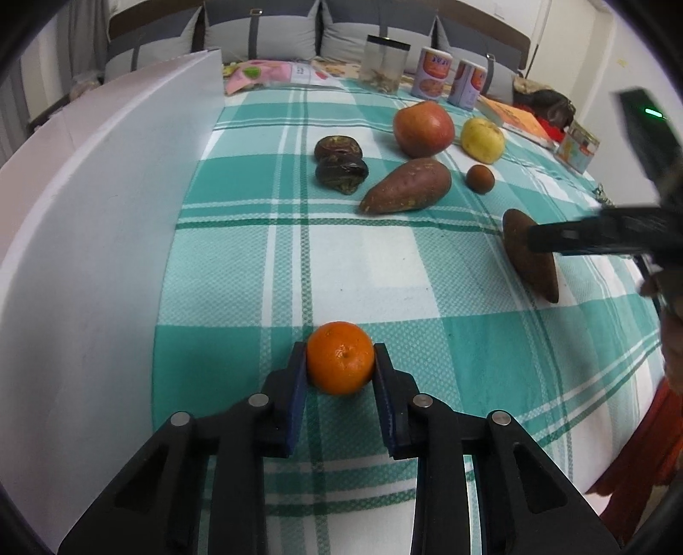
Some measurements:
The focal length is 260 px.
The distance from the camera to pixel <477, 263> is 180 millimetres.
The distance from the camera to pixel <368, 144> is 259 millimetres.
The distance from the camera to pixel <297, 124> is 275 millimetres.
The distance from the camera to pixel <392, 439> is 67 millimetres.
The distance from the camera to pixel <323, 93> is 360 millimetres.
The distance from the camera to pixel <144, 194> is 116 millimetres.
